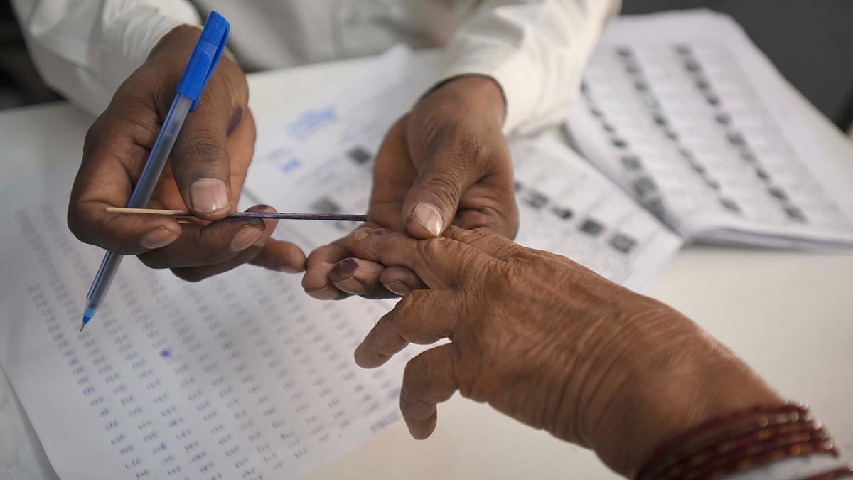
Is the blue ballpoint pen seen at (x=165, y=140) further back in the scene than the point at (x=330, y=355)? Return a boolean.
false

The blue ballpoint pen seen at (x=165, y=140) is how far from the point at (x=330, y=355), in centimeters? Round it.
approx. 12 cm

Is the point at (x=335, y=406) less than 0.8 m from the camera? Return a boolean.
true

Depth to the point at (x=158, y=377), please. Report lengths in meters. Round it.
approx. 0.31 m

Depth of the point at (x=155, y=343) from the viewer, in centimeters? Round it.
approx. 32 cm

